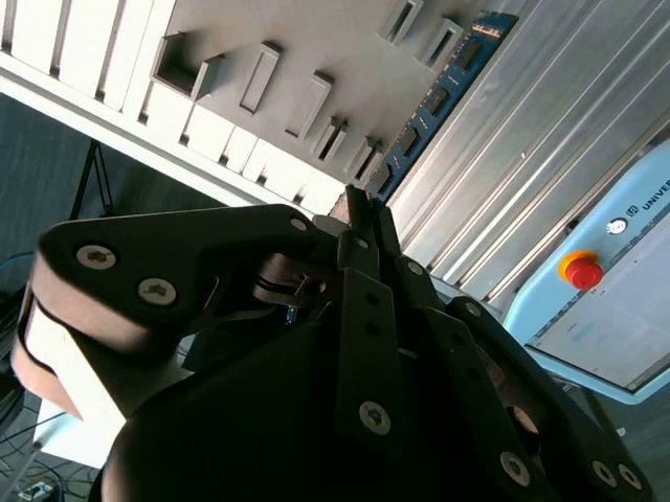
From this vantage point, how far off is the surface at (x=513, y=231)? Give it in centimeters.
41.7
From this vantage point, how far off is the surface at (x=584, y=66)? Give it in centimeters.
33.6
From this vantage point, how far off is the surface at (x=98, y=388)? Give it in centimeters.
6.9
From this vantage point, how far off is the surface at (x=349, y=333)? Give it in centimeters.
8.3
